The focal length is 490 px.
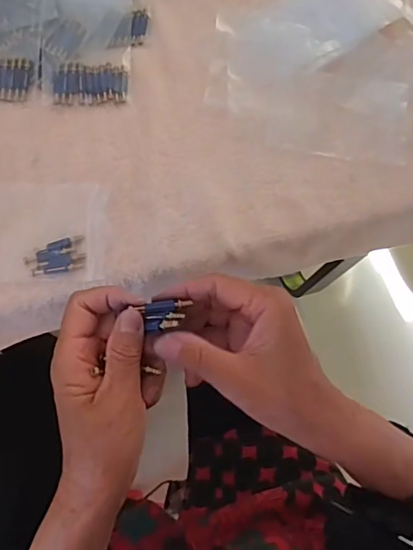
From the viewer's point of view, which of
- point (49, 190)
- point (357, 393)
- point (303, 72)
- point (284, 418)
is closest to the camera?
point (284, 418)

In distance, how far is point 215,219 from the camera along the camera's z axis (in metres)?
0.395

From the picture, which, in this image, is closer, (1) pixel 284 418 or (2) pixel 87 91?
(1) pixel 284 418

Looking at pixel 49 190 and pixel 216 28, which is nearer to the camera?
pixel 49 190

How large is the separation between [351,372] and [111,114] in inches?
41.17

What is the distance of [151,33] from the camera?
1.446 ft

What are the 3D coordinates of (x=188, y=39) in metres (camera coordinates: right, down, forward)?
(-0.017, -0.226, 0.440)

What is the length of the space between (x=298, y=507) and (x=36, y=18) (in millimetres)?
514

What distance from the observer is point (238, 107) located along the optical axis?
0.422 m

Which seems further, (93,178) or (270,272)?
(270,272)

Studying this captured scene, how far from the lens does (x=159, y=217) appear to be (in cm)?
39.2

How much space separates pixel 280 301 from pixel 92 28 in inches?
12.37

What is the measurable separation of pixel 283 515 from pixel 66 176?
0.366 meters

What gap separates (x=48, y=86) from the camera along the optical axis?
1.354 feet

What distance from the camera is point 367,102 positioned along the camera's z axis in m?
0.432

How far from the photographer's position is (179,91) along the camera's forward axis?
16.78 inches

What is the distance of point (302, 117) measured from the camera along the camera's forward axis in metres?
0.426

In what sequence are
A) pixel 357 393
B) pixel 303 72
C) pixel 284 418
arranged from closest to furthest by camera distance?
pixel 284 418 < pixel 303 72 < pixel 357 393

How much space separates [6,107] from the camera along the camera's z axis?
1.345 ft

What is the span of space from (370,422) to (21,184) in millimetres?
307

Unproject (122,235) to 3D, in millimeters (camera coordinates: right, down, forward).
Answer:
(-67, -33, 385)

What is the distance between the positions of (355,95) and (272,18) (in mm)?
110

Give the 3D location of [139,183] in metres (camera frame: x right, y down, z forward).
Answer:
(-0.056, -0.078, 0.398)
